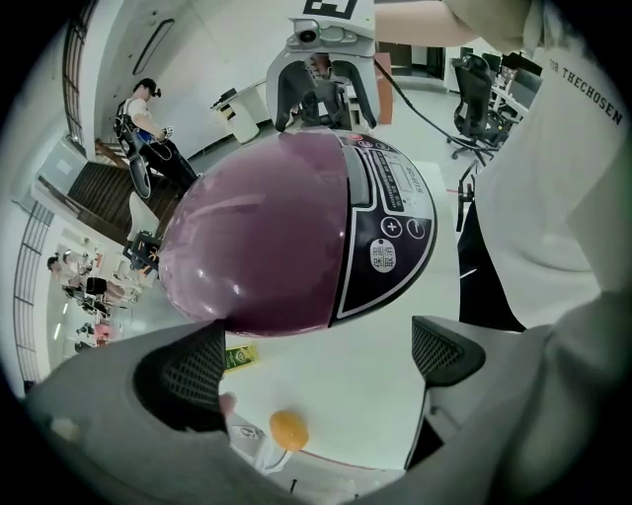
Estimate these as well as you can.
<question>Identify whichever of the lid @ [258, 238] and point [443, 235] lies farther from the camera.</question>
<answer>point [443, 235]</answer>
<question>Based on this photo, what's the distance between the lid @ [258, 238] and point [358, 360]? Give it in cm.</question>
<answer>27.9 cm</answer>
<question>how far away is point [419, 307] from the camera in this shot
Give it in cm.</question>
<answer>24.1 cm</answer>
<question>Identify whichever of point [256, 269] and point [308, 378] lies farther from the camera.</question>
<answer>point [308, 378]</answer>
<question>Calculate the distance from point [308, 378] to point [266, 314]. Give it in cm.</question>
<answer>26.9 cm</answer>
